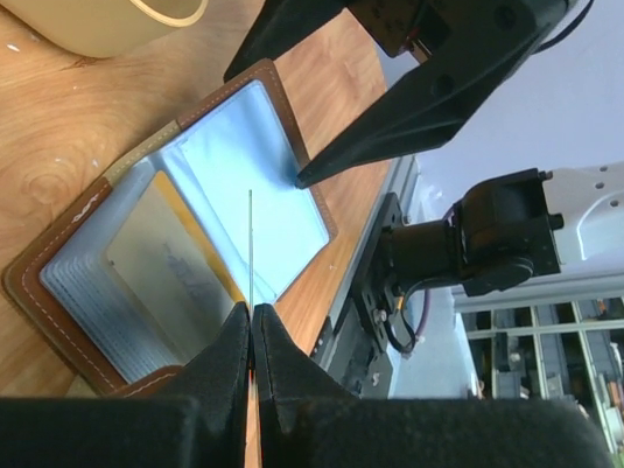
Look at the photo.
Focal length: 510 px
Q1. Tell me by how much the surface at column 549, row 138 is farther from the camera than the surface at column 525, row 200. Report lengths in millimeters. A rough figure will do. Answer in JSON.
A1. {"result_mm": 283}

Q2. distance camera the surface at column 580, row 160
Report lengths in millimeters. A rough figure will do. Answer in JSON.
A2. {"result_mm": 709}

Q3. Could you work out the distance between the surface at column 114, row 35 and the surface at column 549, row 138? Report lengths in millimeters. A rough figure will do. Answer in JSON.
A3. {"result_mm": 667}

Q4. Give me the depth of the surface at column 34, row 96. Report lengths in millimeters. A rough figure will do. Answer in JSON.
A4. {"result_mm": 159}

Q5. Find the depth of the surface at column 114, row 35. Report lengths in millimeters. A rough figure will do. Answer in JSON.
A5. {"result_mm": 163}

Q6. How far is the surface at column 270, row 57 from where the picture was taken? Report lengths in millimeters. A rough figure will do. Answer in JSON.
A6. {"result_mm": 251}

Q7. how far away is the surface at column 270, row 57 from the surface at column 580, row 160
Report lengths in millimeters. A rough figure will do. Answer in JSON.
A7. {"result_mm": 592}

